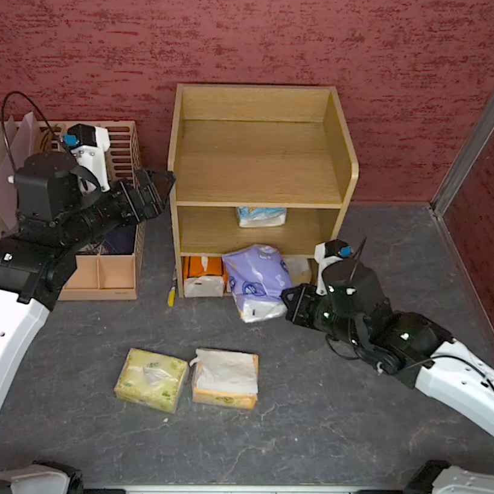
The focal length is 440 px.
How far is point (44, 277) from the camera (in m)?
0.466
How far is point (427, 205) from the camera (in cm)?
127.2
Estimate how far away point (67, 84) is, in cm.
99.0
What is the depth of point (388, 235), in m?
1.170
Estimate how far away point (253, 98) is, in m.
0.894
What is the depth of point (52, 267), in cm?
46.9
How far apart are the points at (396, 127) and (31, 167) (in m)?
0.904
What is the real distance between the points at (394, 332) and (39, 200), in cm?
45.2
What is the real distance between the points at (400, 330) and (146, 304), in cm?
62.2
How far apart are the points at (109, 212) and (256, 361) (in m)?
0.477
